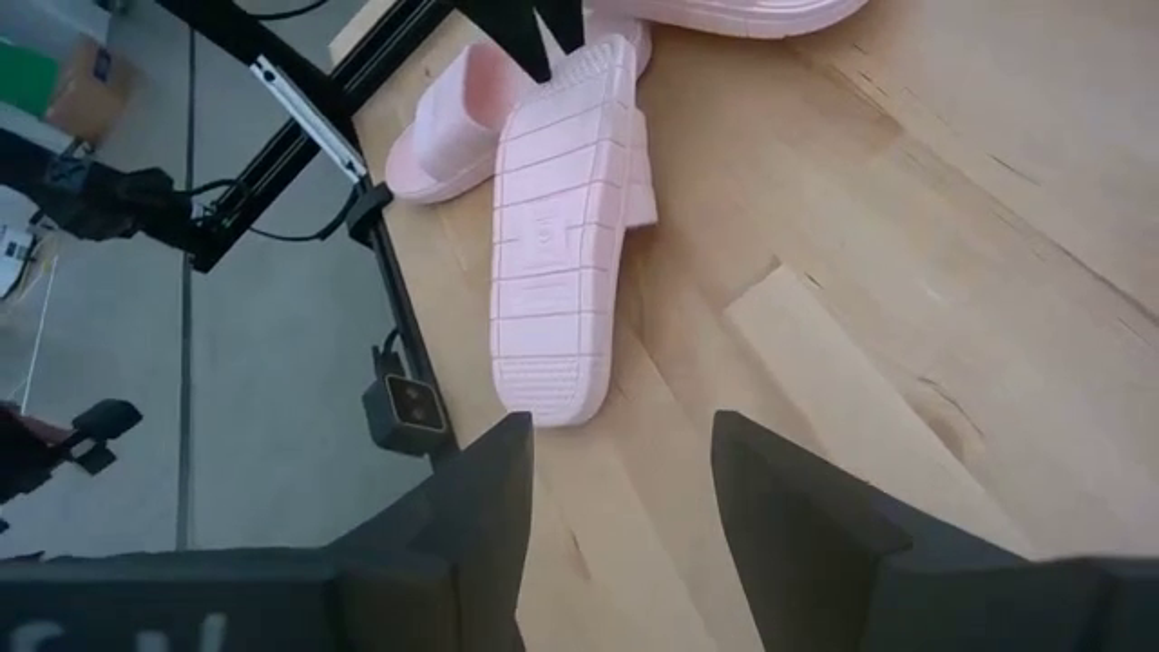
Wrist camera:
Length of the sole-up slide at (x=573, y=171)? 23.7 cm
